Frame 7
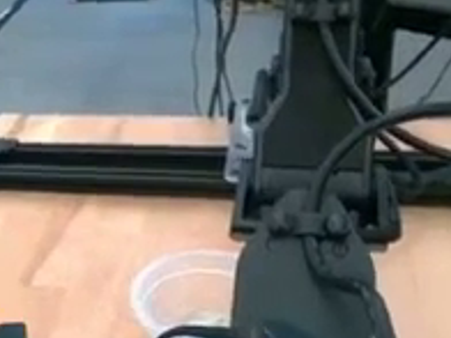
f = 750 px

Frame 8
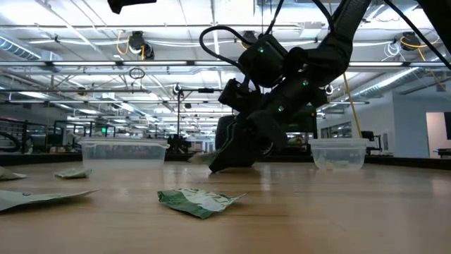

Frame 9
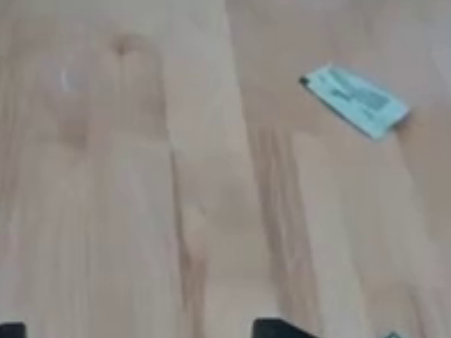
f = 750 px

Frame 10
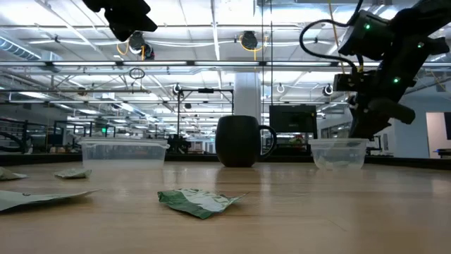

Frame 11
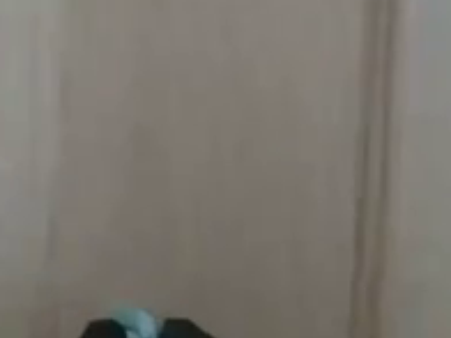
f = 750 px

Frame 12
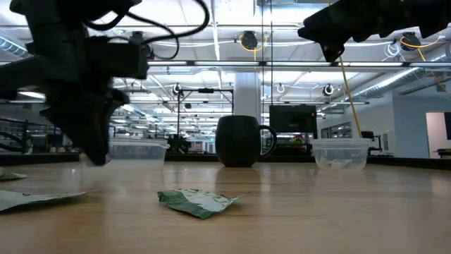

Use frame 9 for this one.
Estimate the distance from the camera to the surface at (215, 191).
1.4 feet

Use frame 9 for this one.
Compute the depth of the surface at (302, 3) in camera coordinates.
1.8 feet

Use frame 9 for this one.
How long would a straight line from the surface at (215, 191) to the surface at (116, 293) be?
0.3 feet

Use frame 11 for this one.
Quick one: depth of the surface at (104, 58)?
0.4 feet

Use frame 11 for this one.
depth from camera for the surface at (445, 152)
0.4 feet

